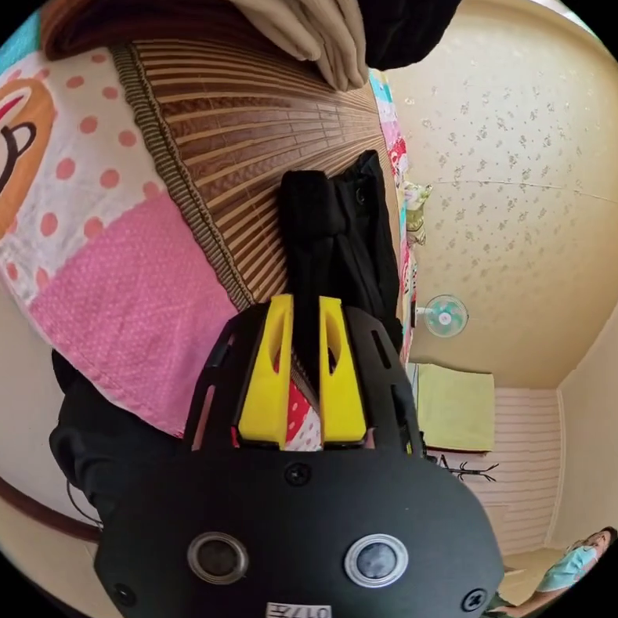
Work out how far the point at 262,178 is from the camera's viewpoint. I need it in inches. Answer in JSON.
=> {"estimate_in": 7.1}
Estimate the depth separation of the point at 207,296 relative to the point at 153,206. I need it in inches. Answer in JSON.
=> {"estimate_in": 1.7}
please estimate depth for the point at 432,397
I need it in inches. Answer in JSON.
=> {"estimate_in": 100.6}
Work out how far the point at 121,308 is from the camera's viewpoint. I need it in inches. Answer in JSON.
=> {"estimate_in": 3.8}
